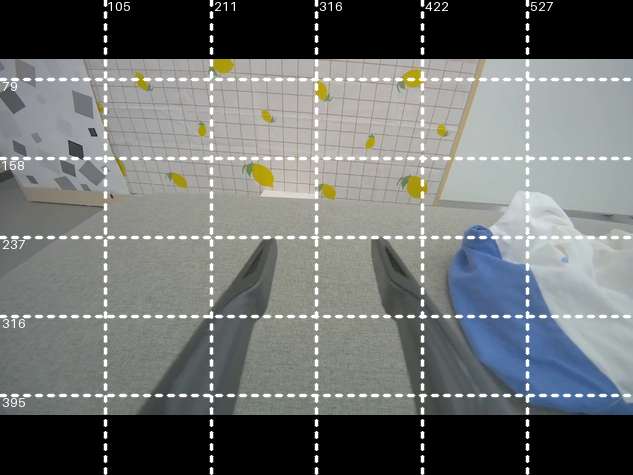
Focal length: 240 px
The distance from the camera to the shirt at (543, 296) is 18.3cm.
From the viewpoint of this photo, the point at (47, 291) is 22.5cm away.
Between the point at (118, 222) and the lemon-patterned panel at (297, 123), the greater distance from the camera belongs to the lemon-patterned panel at (297, 123).
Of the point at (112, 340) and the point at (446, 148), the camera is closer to the point at (112, 340).
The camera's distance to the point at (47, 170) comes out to 93.3cm.
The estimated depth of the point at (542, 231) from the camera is 20.6cm.
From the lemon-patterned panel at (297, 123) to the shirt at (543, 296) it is 78.8cm.
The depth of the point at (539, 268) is 19.1cm.
